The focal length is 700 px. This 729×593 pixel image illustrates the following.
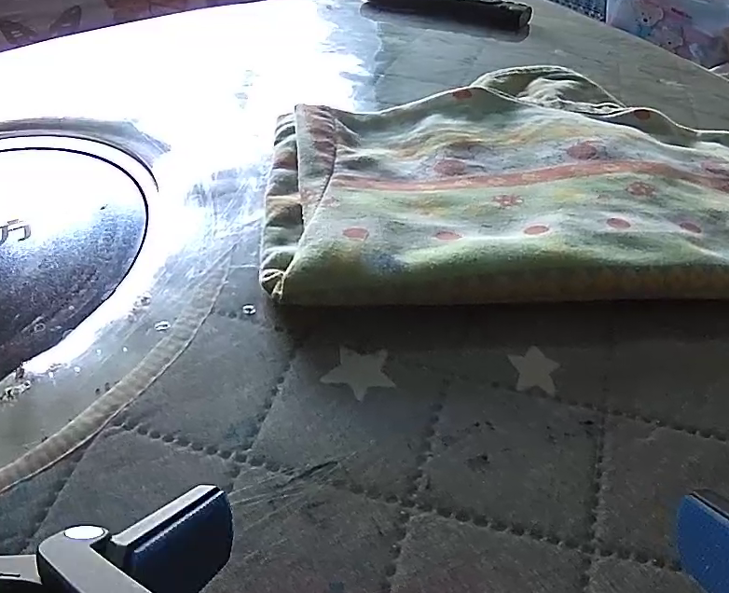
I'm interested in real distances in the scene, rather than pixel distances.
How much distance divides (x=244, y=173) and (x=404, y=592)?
0.768 ft

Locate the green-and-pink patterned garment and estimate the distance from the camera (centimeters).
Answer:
[573,213], 27.6 centimeters

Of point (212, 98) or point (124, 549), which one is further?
point (212, 98)

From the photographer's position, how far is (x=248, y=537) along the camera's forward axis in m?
0.178

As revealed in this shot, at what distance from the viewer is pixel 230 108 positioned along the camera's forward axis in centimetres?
41.3

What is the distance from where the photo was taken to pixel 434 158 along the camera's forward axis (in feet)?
1.059

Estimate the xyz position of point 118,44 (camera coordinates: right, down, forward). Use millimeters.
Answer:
(-215, -214, 540)

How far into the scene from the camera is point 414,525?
0.182 m

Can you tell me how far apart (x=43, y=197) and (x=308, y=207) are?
15.2 centimetres

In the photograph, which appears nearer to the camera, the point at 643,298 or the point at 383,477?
the point at 383,477

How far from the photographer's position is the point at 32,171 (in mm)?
353

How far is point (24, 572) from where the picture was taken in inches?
3.46

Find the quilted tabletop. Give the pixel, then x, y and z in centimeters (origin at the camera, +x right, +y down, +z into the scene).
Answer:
(452, 446), at (2.6, 4.5, 20.5)

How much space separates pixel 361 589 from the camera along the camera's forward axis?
16.6cm

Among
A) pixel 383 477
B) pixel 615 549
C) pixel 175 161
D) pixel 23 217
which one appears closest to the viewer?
pixel 615 549

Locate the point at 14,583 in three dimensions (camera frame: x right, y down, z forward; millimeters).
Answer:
(-52, 40, 85)

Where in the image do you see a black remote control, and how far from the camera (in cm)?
[447, 6], 61.5 cm

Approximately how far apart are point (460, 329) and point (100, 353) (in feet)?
0.431

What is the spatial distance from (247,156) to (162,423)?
18.8cm

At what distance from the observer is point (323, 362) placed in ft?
0.772
